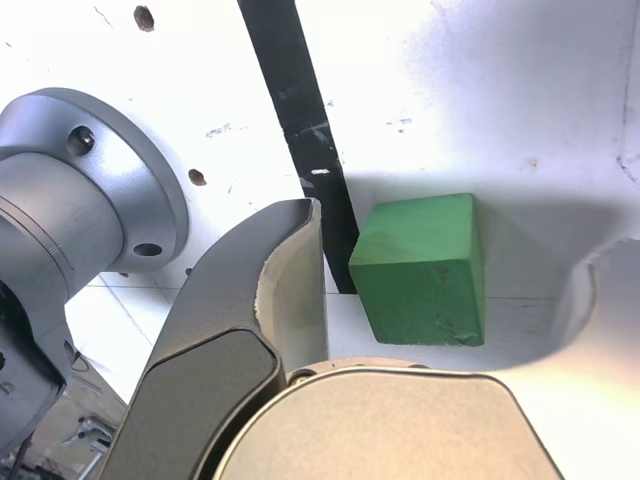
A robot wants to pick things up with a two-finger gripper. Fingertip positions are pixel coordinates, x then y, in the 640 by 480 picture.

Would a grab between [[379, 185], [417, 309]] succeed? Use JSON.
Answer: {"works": true}

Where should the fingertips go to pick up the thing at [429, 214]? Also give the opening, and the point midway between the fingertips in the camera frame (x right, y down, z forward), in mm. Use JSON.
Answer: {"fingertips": [[350, 283], [534, 240]], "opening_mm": 78, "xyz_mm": [46, 10, 160]}

